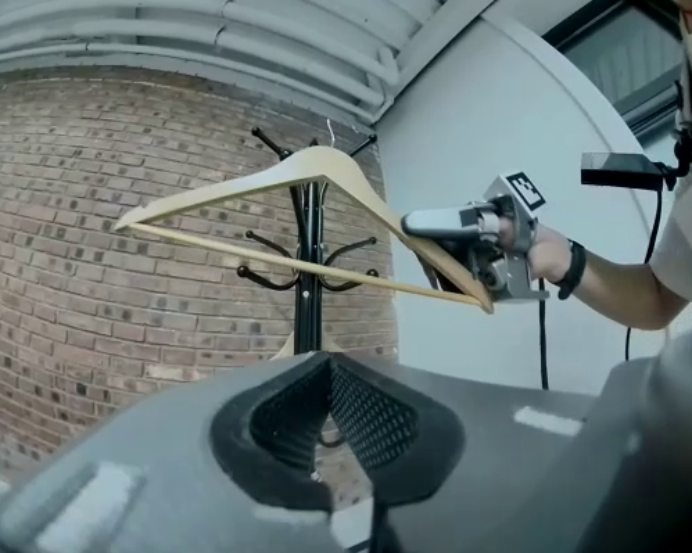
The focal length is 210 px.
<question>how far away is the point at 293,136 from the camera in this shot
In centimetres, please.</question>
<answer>93.3 cm from the camera.</answer>
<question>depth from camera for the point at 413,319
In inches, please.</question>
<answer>Roughly 38.8 in from the viewpoint.</answer>
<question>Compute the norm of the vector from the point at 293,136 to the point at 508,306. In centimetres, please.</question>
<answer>The distance is about 123.1 cm.</answer>
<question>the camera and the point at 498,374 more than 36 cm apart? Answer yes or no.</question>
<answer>Yes.</answer>
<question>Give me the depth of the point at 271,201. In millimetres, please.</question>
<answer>Around 807 mm.</answer>
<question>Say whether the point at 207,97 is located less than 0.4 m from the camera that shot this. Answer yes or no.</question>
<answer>No.</answer>
